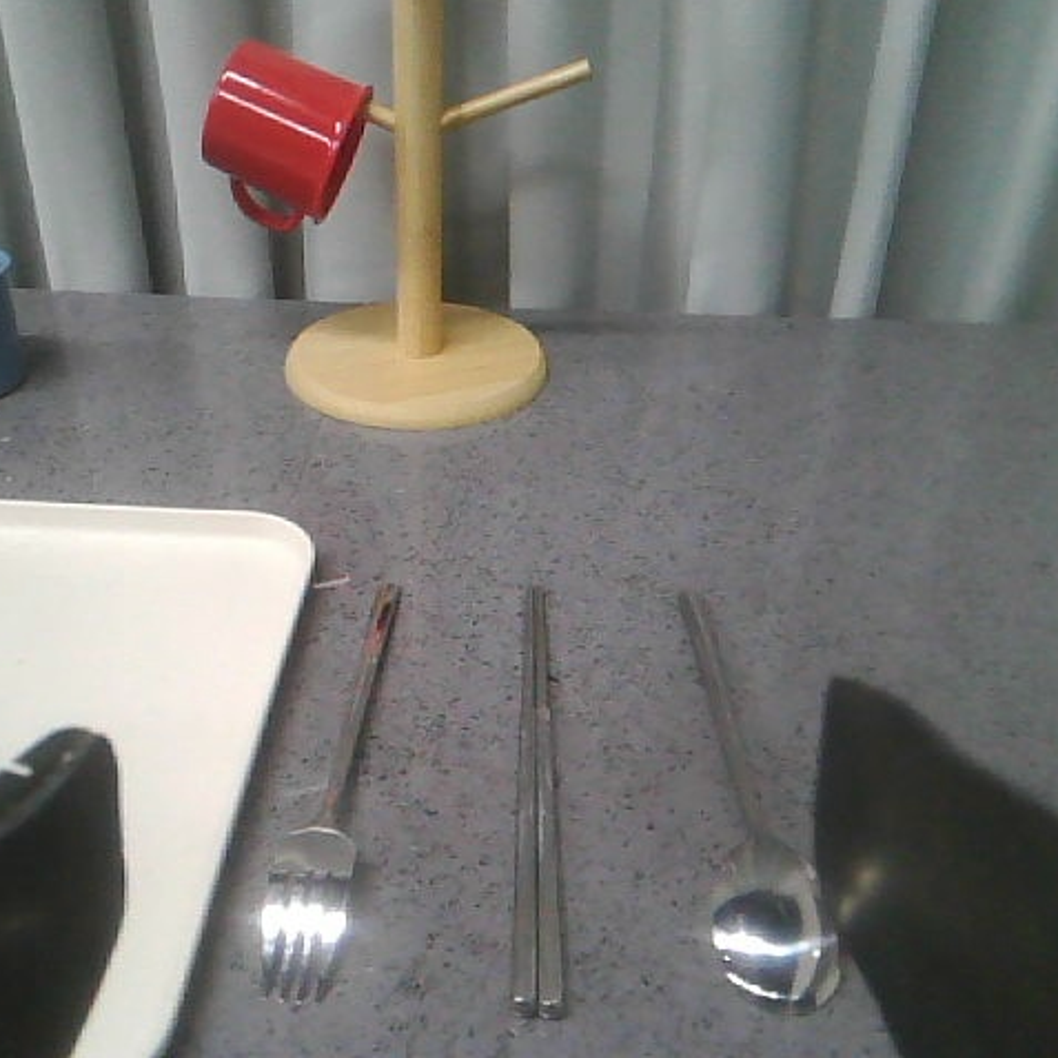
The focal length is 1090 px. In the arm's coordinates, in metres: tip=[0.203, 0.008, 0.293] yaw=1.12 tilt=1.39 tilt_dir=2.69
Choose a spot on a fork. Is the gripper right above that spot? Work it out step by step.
Fork: at (311, 870)
Going straight down, the gripper lands: below the picture
Offset right in the picture ≈ -0.057 m
Offset up in the picture ≈ 0.146 m
Picture right, in the arm's axes = (cos(yaw), sin(yaw)) = (cos(1.12), sin(1.12)) = (0.436, 0.900)
Picture up, in the arm's axes = (-sin(yaw), cos(yaw)) = (-0.900, 0.436)
Move = offset right × picture right + offset up × picture up = -0.057 × (0.436, 0.900) + 0.146 × (-0.900, 0.436) = (-0.156, 0.012) m
Target = tip + move = (0.203, 0.008) + (-0.156, 0.012) = (0.047, 0.020) m
Length of the move = √((-0.156)² + 0.012²) = 0.156 m
Lined up (within 0.02 m)? 0.156 ≥ 0.02, so no
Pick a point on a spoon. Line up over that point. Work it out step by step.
Spoon: at (775, 937)
Going straight down, the gripper lands: below the picture
Offset right in the picture ≈ 0.079 m
Offset up in the picture ≈ 0.124 m
Picture right, in the arm's axes = (cos(yaw), sin(yaw)) = (cos(1.12), sin(1.12)) = (0.436, 0.900)
Picture up, in the arm's axes = (-sin(yaw), cos(yaw)) = (-0.900, 0.436)
Move = offset right × picture right + offset up × picture up = 0.079 × (0.436, 0.900) + 0.124 × (-0.900, 0.436) = (-0.077, 0.125) m
Target = tip + move = (0.203, 0.008) + (-0.077, 0.125) = (0.126, 0.133) m
Length of the move = √((-0.077)² + 0.125²) = 0.147 m
Lined up to begin with (within 0.02 m)? 0.147 ≥ 0.02, so no
